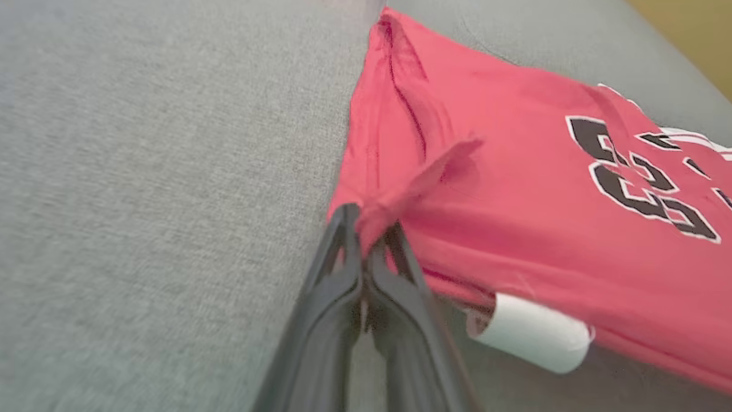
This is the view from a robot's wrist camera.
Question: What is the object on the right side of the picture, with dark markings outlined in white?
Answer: It looks like a red sports jersey.

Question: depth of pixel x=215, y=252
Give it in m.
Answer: About 0.144 meters.

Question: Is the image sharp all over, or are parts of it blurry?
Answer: Parts are blurry

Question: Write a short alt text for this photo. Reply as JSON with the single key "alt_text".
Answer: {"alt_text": "A gripper pinching the edge of a red jersey on a grey fabric surface."}

